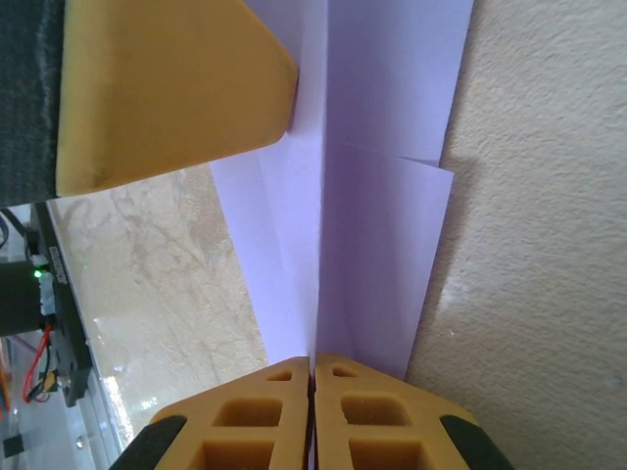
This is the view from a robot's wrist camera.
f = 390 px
[INFO] closer to camera (the spot at pixel 273,294 vs the spot at pixel 355,306): the spot at pixel 355,306
[INFO] camera-to-spot at pixel 170,184 distance: 16.6 cm
[INFO] the spot at pixel 342,215 to the spot at pixel 252,68 depth separation: 2.9 cm
[INFO] the spot at pixel 403,315 vs the spot at pixel 128,441 closest: the spot at pixel 403,315
[INFO] the spot at pixel 128,441 to the spot at pixel 355,306 straight line: 21.6 cm
[INFO] range the spot at pixel 342,215 to the spot at pixel 170,184: 10.2 cm
